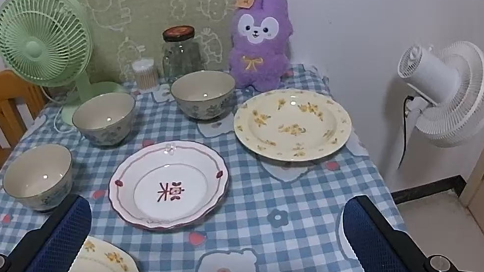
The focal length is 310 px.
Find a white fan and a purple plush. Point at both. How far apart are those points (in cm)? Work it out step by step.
White fan: pixel (456, 81), depth ~ 57.9 cm
Purple plush: pixel (261, 29), depth ~ 62.9 cm
Gap in the image plane ~ 50.5 cm
Depth gap = 62.9 - 57.9 = 5.0 cm
Straight-line distance = sqrt(gap in the image plane**2 + depth gap**2) = sqrt(50.5**2 + 5.0**2) = 50.7 cm
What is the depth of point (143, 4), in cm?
67.7
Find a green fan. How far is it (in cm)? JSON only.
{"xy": [44, 40], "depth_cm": 47.9}
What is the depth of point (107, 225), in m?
0.40
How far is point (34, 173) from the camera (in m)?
0.44
